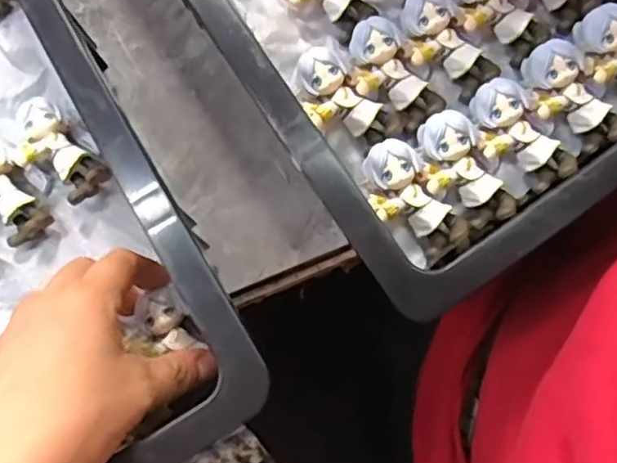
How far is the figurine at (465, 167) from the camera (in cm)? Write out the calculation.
Edge pixels: (434, 114), (493, 219)
True span ≈ 6.2 cm
Span in pixels = √((493 - 434)² + (219 - 114)²) = 120 px
Focal length ≈ 650 px
Distance = focal length · true span / span in pixels = 650 · 6.2 / 120 = 33.6 cm
